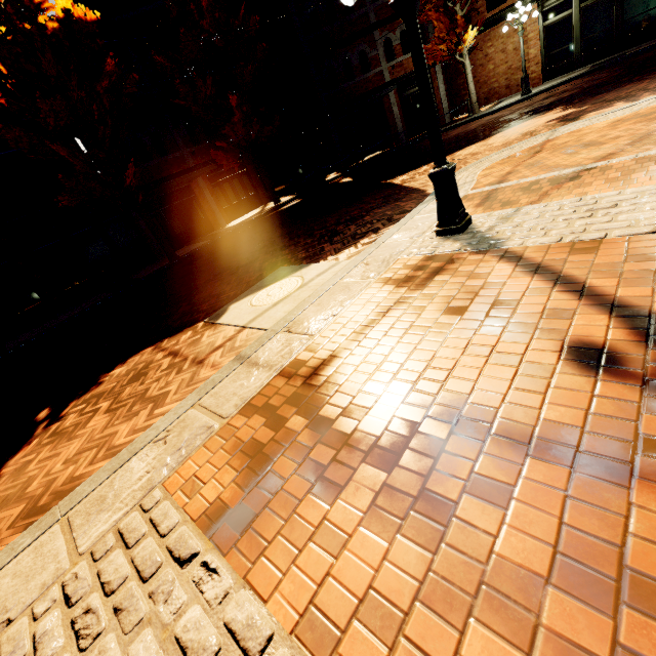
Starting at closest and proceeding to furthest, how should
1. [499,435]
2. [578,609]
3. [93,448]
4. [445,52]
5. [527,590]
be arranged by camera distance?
[578,609]
[527,590]
[499,435]
[93,448]
[445,52]

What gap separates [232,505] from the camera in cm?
210

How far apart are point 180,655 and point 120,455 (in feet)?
6.57

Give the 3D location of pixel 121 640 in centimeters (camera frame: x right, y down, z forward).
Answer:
(-103, 156, 164)

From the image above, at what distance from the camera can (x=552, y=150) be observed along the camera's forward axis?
6.30 metres

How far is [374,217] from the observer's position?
7609mm

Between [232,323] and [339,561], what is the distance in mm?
4179

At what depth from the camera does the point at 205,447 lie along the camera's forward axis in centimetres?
271

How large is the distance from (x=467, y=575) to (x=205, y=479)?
1.80 metres

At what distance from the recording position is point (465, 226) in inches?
174

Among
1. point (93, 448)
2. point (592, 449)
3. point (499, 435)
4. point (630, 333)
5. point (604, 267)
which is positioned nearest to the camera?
point (592, 449)

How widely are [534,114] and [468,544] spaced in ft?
47.8

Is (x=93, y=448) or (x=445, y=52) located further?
(x=445, y=52)

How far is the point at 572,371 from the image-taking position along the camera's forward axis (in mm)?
1980

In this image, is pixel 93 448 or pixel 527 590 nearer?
pixel 527 590

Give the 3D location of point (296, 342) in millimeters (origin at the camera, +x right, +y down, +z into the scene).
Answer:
(-342, 162, 3584)

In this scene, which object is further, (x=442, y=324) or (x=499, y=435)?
(x=442, y=324)

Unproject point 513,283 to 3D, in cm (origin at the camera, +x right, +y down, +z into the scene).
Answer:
(169, -41, 299)

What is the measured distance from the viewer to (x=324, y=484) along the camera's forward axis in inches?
77.9

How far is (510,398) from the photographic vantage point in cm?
198

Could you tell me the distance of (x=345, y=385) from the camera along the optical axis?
2670mm

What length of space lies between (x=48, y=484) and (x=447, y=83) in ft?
85.2

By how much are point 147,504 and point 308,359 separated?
1.71 m
